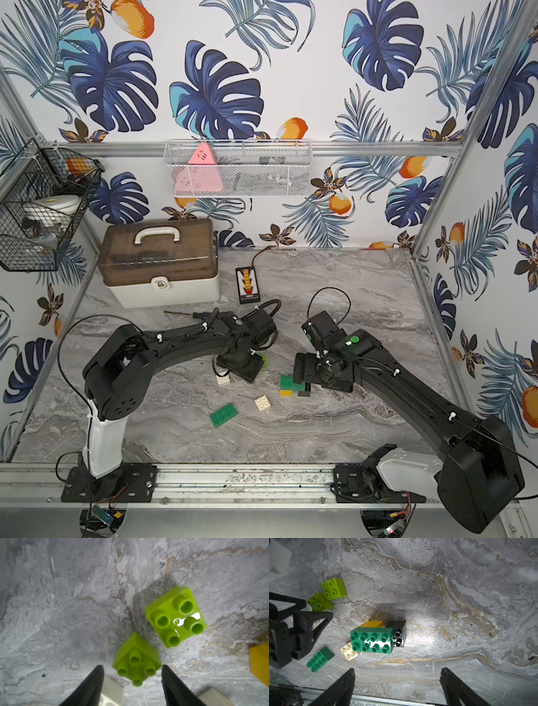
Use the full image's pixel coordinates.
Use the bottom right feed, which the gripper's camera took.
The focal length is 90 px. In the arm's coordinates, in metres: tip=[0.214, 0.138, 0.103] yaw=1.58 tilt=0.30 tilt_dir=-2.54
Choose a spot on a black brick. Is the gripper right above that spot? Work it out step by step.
Black brick: at (399, 635)
Spot straight below the gripper: (407, 638)
Offset right in the image ≈ -0.011 m
Offset up in the image ≈ 0.017 m
Image right, in the arm's axes = (cos(yaw), sin(yaw)) = (cos(1.58), sin(1.58)) = (-0.009, 1.000)
Image up, in the arm's axes = (-sin(yaw), cos(yaw)) = (-1.000, -0.009)
Move = offset right × image right + offset up × image up = -0.011 × (-0.009, 1.000) + 0.017 × (-1.000, -0.009) = (-0.017, -0.011) m
Goal = tip + move = (0.214, 0.138) + (-0.017, -0.011) = (0.197, 0.127) m
Distance to move = √((-0.017)² + (-0.011)²) = 0.02025 m
Lined up (within 0.02 m)? 0.02025 ≥ 0.02, so no
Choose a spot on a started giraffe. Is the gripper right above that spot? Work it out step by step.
Started giraffe: at (371, 640)
Spot straight below the gripper: (407, 638)
Offset right in the image ≈ -0.046 m
Offset up in the image ≈ 0.016 m (measured parallel to the ground, though from here the point appears below the landing spot)
Image right, in the arm's axes = (cos(yaw), sin(yaw)) = (cos(1.58), sin(1.58)) = (-0.009, 1.000)
Image up, in the arm's axes = (-sin(yaw), cos(yaw)) = (-1.000, -0.009)
Move = offset right × image right + offset up × image up = -0.046 × (-0.009, 1.000) + 0.016 × (-1.000, -0.009) = (-0.016, -0.046) m
Goal = tip + move = (0.214, 0.138) + (-0.016, -0.046) = (0.198, 0.092) m
Distance to move = √((-0.016)² + (-0.046)²) = 0.049 m
Lined up (within 0.02 m)? 0.049 ≥ 0.02, so no
